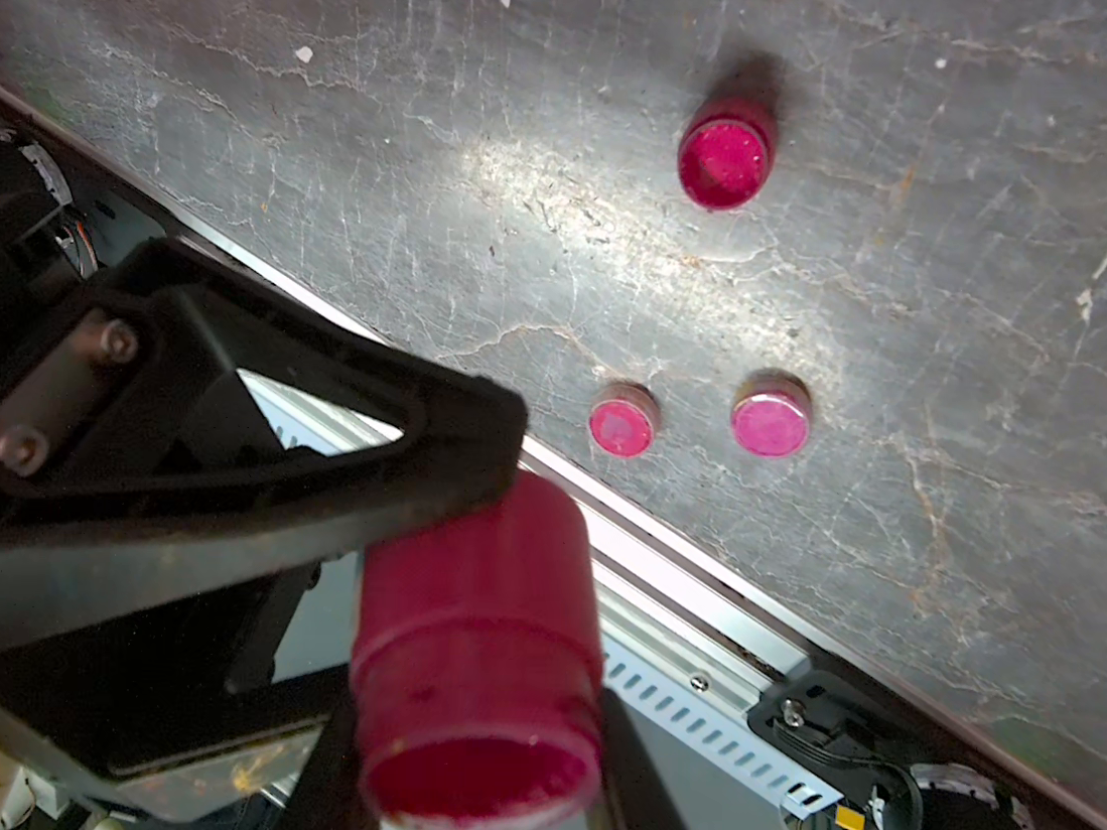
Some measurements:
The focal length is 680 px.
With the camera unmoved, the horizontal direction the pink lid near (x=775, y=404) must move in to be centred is left.
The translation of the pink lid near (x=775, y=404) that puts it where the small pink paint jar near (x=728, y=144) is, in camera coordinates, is 1.6 in left, 3.5 in up and 2.3 in back.
